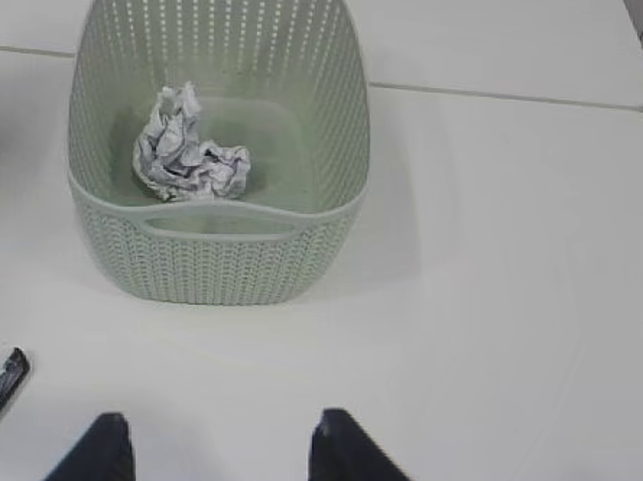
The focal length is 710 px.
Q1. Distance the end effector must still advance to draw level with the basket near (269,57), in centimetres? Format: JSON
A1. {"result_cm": 40.2}

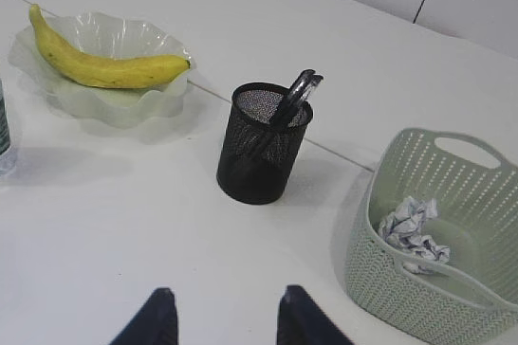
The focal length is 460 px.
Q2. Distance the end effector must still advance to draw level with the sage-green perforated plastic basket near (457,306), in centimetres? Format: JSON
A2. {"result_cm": 18.7}

